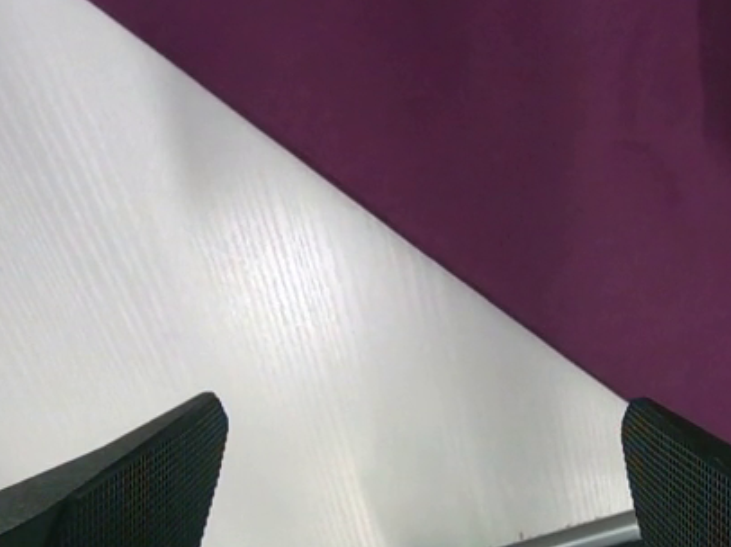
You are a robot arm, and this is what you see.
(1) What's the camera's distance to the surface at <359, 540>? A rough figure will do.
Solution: It's 34 cm away.
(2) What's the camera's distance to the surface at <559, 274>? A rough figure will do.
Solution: It's 30 cm away.
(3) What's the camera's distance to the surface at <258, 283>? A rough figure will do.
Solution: It's 29 cm away.
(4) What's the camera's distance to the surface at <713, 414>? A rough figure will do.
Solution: It's 34 cm away.
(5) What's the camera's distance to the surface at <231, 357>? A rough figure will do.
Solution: It's 30 cm away.
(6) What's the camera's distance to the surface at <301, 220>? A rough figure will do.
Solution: It's 28 cm away.
